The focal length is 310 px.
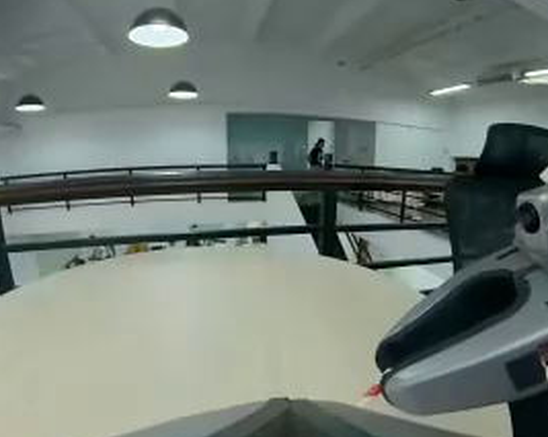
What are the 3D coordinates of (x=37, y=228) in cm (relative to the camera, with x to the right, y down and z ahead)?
(-519.7, 13.1, 596.2)

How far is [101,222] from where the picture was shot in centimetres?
621.9

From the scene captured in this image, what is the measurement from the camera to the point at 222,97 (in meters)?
6.521

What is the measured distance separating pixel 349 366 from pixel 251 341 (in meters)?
0.168

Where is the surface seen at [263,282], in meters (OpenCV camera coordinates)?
(-0.026, 0.156, 0.749)

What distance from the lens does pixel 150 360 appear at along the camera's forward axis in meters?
0.436

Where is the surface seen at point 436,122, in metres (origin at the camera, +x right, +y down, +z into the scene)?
(4.395, -2.721, 7.772)

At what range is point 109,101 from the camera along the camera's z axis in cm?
593.7

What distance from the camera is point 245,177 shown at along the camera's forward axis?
119.2 centimetres

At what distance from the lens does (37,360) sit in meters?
0.406

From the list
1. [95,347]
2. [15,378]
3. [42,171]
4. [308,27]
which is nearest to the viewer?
[15,378]

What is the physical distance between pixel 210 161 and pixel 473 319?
698.2cm

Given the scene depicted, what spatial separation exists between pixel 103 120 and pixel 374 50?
5.814m

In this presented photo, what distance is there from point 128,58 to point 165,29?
4310 millimetres

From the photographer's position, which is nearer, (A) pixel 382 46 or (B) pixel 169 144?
(A) pixel 382 46

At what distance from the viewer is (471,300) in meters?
0.159

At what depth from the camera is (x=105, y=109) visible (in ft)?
19.646

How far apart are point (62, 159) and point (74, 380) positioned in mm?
7262

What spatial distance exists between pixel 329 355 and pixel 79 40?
641.8 centimetres

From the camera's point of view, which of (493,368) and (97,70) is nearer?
(493,368)

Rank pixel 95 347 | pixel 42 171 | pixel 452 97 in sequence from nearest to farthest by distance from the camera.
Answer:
pixel 95 347 < pixel 42 171 < pixel 452 97

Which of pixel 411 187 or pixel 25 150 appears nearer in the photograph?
pixel 411 187

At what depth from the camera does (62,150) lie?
598.6 cm
